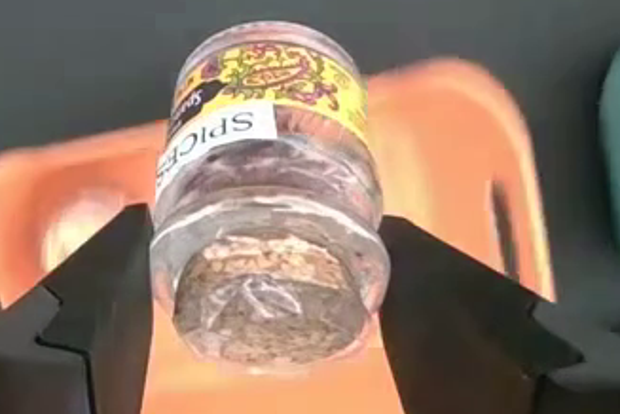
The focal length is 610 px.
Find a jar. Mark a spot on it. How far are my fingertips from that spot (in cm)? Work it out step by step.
Where the fingertips would meet: pixel (278, 233), depth ≈ 10.9 cm
Jar: pixel (268, 259), depth ≈ 7.9 cm
Ahead = object depth - fingertip depth = 7.9 - 10.9 = -3.0 cm
Right of the fingertips ≈ -0.4 cm
Down from the fingertips ≈ -0.2 cm
Straight-line distance = √(ahead² + right² + down²) = √((-3.0)² + (-0.4)² + (-0.2)²) = 3.0 cm
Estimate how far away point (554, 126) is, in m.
0.295
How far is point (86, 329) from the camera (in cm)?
6.3
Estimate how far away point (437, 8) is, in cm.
28.8
